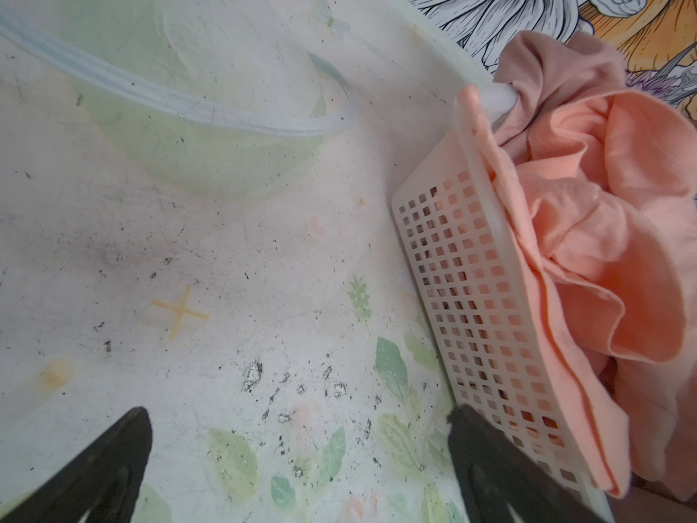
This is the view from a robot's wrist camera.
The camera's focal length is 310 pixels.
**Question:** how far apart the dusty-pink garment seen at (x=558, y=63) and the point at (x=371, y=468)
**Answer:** 13 inches

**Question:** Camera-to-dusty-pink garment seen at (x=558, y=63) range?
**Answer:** 10 inches

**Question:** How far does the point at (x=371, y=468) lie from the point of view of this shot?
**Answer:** 9 inches

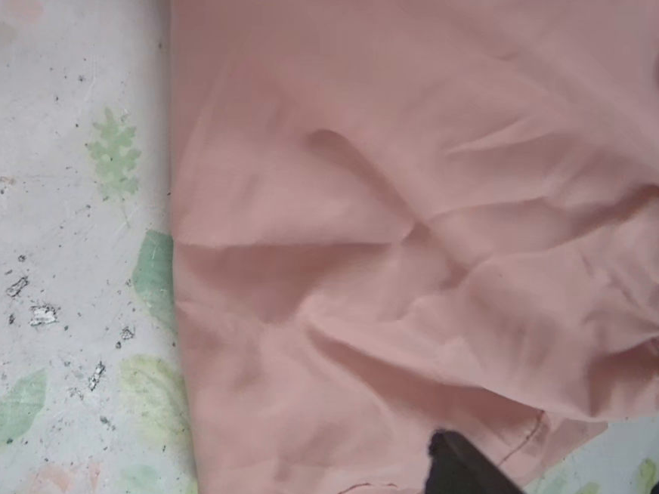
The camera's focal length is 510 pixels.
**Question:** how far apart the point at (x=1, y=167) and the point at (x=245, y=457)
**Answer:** 6 inches

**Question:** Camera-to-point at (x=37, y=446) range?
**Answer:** 8 inches

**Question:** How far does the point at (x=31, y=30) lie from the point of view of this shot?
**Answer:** 7 inches

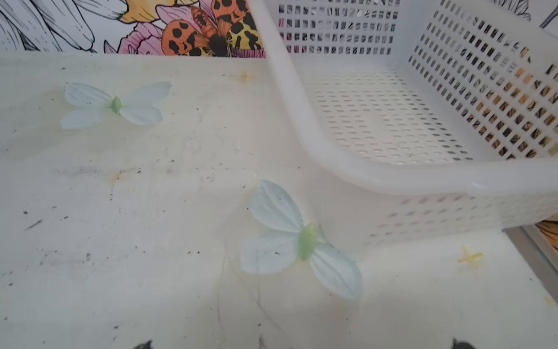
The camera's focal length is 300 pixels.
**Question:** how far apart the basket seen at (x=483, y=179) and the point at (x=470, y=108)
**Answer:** 9 inches

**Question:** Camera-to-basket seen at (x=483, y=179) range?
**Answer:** 5 inches

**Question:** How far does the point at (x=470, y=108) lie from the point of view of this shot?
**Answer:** 12 inches

